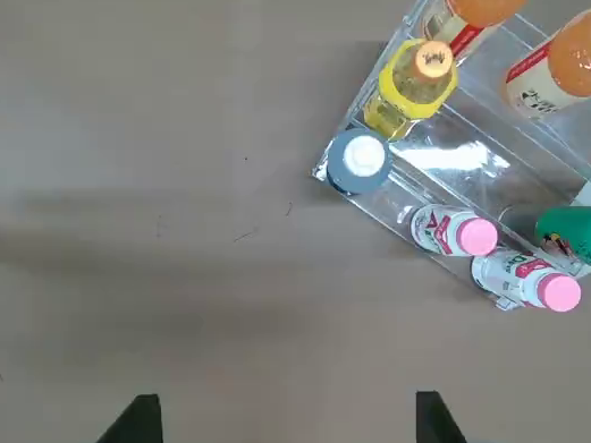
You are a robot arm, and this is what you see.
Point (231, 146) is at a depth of 0.66 m.
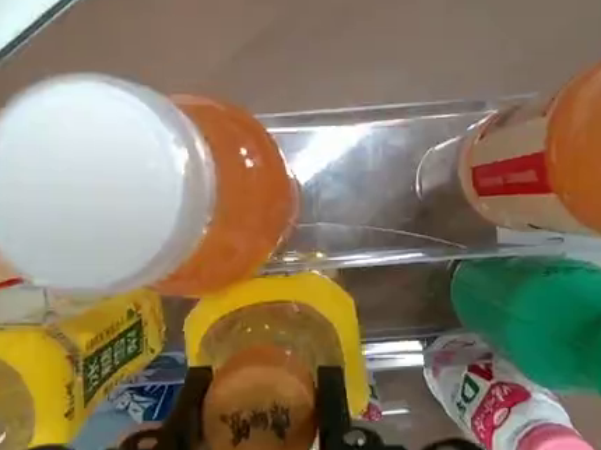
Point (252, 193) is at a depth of 0.14 m.
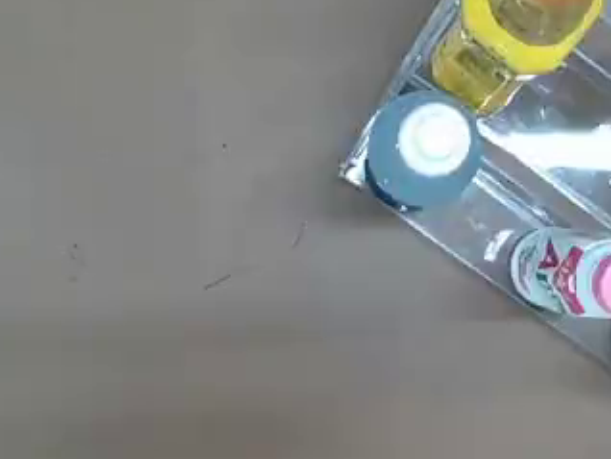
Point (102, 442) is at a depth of 0.65 m.
